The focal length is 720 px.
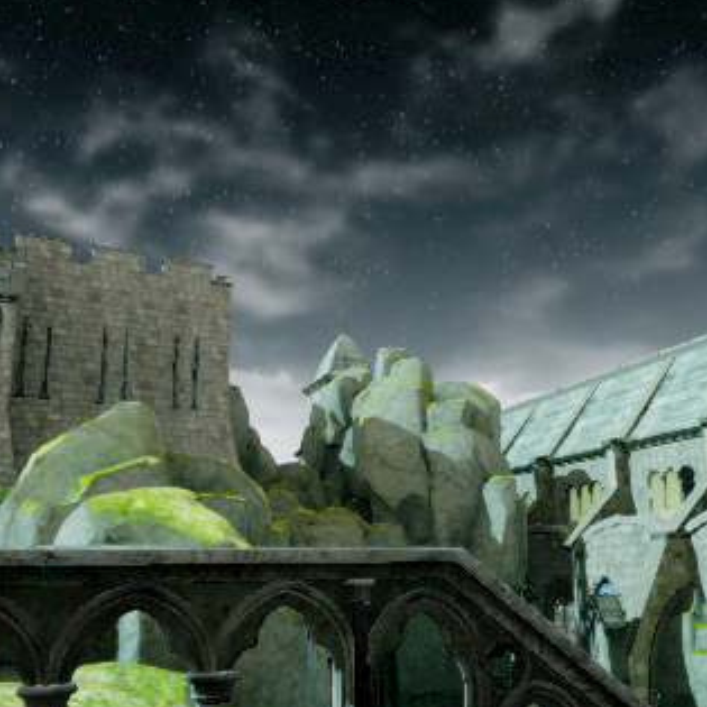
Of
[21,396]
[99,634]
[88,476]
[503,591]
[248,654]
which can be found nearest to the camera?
[99,634]

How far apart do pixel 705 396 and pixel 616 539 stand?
8.68 m

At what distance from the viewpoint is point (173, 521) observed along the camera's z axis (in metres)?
13.4

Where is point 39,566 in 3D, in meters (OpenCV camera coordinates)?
(-1.63, 1.13, 3.68)

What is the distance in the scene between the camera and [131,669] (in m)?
9.99

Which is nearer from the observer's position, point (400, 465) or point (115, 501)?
point (115, 501)

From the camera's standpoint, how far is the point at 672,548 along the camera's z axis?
2823 cm

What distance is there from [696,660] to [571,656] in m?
25.6

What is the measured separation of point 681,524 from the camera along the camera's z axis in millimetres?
28831

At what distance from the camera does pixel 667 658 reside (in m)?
26.8

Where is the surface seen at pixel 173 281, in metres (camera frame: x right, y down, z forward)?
(-8.62, -3.21, 35.31)

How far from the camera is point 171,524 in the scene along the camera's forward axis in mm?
13334

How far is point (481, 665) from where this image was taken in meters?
4.62

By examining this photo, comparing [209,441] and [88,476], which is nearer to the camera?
[88,476]

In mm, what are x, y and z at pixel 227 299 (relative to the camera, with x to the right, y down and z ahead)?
(-6208, -2423, 36211)

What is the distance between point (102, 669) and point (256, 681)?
318 centimetres

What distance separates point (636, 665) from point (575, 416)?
64.9 feet

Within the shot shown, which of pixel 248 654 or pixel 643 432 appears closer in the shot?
pixel 248 654

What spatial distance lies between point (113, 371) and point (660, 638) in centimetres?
2592

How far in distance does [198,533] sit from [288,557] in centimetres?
977

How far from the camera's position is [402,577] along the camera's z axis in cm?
455

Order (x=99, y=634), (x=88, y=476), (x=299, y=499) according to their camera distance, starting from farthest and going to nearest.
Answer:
(x=299, y=499) → (x=88, y=476) → (x=99, y=634)

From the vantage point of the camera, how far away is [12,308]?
96.4ft
